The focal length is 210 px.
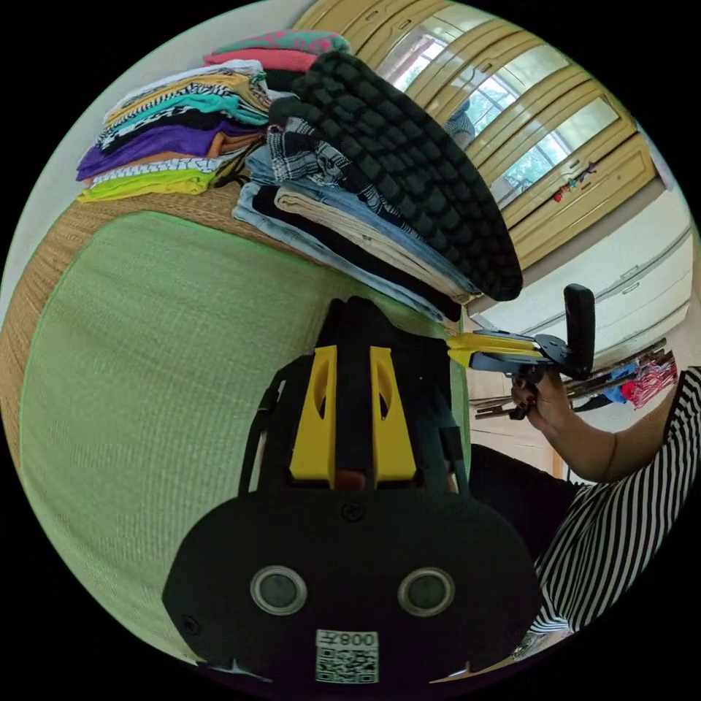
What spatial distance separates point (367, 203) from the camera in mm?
215

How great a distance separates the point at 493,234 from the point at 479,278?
0.075 meters

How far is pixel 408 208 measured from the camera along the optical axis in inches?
7.87

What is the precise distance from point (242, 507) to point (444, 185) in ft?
0.987

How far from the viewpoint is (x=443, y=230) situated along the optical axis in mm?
221

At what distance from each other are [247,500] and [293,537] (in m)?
0.018

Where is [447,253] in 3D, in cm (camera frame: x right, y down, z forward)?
(12.5, -14.4, 24.4)

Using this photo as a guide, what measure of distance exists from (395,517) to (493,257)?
337 mm

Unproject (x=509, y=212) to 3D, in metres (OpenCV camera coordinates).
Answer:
(0.939, -0.895, 0.850)

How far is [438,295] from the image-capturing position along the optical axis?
365 millimetres

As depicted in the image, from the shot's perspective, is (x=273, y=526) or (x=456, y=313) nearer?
(x=273, y=526)

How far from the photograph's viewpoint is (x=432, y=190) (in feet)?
0.582

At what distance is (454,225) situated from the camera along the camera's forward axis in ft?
0.699

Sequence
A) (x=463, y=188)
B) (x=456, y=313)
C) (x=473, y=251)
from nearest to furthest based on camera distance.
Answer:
(x=463, y=188)
(x=473, y=251)
(x=456, y=313)

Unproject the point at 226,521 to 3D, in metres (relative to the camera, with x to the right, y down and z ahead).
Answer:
(-0.037, 0.047, 0.042)

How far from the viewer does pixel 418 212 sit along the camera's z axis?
0.204 metres

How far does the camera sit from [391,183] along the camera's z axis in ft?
0.583

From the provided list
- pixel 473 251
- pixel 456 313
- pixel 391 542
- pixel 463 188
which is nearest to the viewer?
pixel 391 542

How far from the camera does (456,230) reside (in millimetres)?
218

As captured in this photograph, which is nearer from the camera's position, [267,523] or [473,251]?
[267,523]

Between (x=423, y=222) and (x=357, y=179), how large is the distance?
0.094 metres
